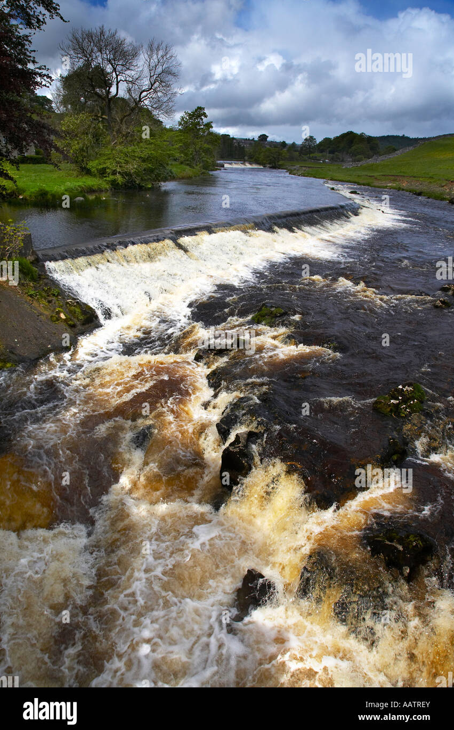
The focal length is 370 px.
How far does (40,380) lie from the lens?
9.73 m

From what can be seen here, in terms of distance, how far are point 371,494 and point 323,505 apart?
3.23ft

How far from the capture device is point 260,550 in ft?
20.7

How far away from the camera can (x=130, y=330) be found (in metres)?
12.8

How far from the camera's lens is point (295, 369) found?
10.5 meters

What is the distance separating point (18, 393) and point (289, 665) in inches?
316

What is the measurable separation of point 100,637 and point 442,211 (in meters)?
47.3

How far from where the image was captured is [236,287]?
1652 cm

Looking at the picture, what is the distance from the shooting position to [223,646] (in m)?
5.16

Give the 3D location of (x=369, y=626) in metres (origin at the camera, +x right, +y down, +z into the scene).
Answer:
(1.98, 3.64, 5.13)

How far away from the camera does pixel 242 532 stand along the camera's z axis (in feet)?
21.6

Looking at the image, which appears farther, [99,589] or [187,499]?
[187,499]

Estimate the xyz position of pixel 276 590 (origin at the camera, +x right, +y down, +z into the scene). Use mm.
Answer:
(771, 3497, 5718)

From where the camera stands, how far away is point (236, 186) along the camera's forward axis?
45.5 metres

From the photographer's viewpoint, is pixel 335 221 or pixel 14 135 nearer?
pixel 14 135

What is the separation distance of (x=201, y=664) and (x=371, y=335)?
34.6 ft

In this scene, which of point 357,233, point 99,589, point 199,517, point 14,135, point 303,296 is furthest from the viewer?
point 357,233

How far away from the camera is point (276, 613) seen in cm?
552

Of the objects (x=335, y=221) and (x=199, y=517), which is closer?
(x=199, y=517)

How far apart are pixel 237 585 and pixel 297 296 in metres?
11.8

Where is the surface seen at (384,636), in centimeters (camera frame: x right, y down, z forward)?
(214, 370, 503)

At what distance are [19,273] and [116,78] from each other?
33.5 metres
